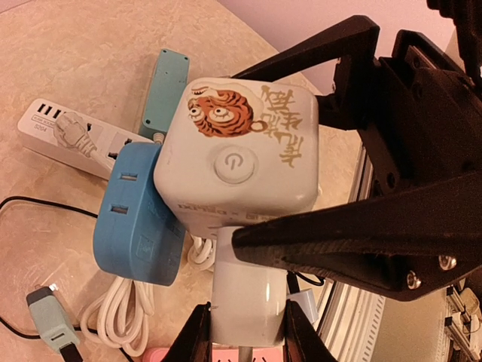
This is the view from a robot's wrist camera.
To grasp the white cube socket at pixel x=238, y=161, the gripper must open about 2.1 inches.
The white cube socket at pixel x=238, y=161 appears at a camera distance of 3.3 inches.
The white power strip at pixel x=109, y=139 has a depth from the camera of 10.0 inches.
Straight-line distance, the white cube socket at pixel x=238, y=161 to the teal charger at pixel x=138, y=234: 1.6 inches.
